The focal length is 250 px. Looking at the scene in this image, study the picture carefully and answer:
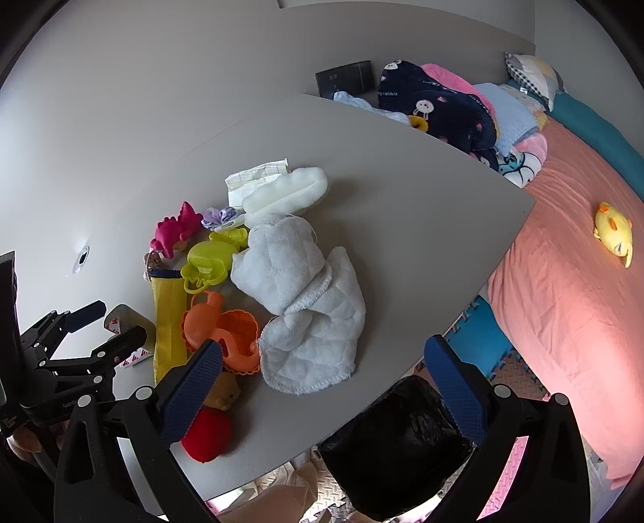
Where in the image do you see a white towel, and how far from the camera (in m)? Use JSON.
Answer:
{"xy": [298, 282], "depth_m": 0.146}

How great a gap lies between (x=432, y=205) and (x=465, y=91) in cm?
44.2

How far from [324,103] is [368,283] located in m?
0.380

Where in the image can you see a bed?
[563, 282]

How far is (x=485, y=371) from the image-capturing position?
0.730 meters

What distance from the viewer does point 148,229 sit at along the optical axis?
0.291 m

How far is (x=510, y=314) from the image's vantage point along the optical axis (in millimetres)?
635

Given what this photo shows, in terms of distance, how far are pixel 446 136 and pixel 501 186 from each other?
239 mm

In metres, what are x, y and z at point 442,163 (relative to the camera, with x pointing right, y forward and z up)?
(0.144, 0.250, 0.128)

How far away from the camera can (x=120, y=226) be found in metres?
0.322

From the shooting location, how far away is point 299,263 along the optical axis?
14.7 centimetres

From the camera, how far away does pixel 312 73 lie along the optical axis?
1.367 feet

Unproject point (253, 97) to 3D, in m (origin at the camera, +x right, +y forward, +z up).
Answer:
(-0.136, 0.393, 0.347)

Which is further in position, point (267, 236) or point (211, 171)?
point (211, 171)

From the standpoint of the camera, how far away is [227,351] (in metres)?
0.164

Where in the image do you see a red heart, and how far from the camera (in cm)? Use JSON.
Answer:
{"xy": [207, 439], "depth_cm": 12.9}

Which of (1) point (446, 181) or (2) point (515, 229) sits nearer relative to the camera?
(2) point (515, 229)

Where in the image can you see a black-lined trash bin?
(398, 443)

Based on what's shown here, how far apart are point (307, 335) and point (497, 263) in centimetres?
17.5

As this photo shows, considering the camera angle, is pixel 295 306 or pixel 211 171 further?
pixel 211 171

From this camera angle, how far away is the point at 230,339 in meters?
0.162
